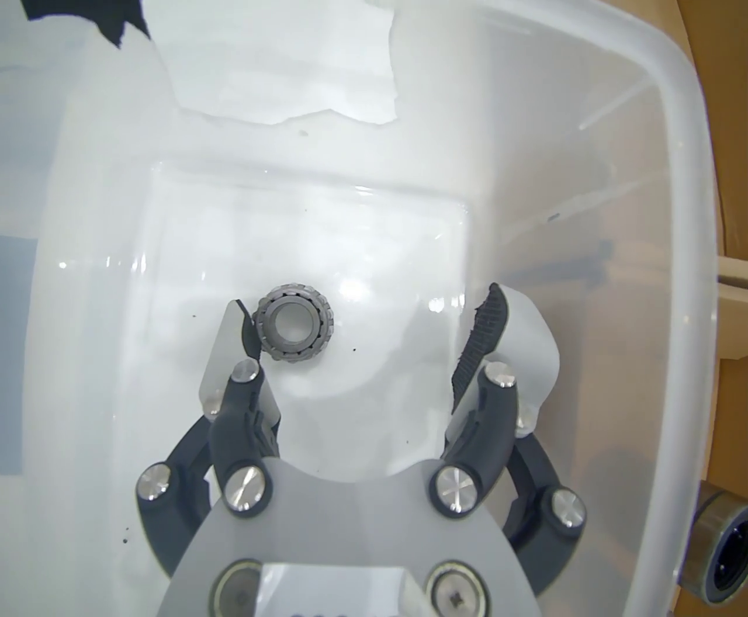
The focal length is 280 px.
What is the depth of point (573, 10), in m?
0.166
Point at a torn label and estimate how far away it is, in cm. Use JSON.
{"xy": [281, 64], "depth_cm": 14.5}
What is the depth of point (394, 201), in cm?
14.8
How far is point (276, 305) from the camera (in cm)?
12.7
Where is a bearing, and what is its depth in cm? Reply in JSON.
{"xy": [295, 323], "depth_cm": 13.2}
